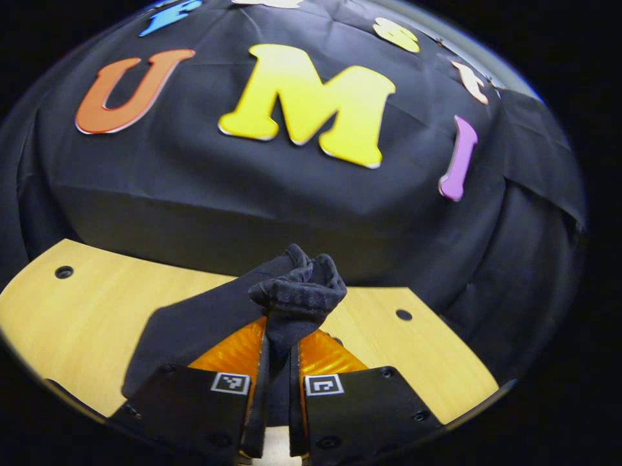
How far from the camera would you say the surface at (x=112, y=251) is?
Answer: Maybe 0.332 metres.
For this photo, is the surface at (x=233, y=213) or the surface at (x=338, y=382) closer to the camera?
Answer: The surface at (x=338, y=382), by the look of it.
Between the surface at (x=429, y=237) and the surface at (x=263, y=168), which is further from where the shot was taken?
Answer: The surface at (x=429, y=237) is the farther one.
